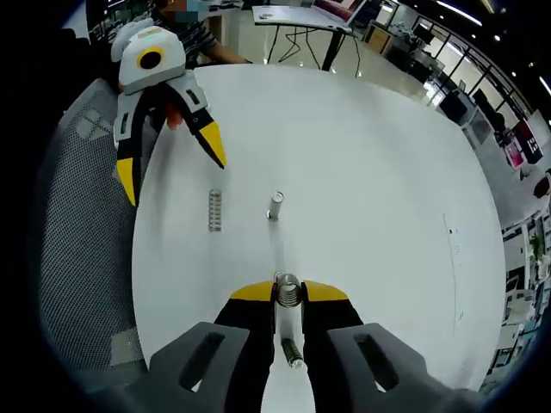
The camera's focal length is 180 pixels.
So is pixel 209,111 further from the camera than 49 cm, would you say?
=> no
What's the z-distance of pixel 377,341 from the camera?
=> 4.2 cm
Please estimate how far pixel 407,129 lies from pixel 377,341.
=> 51.0 cm
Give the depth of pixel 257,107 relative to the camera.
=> 31.4 cm
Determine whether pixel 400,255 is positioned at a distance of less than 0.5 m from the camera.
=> yes
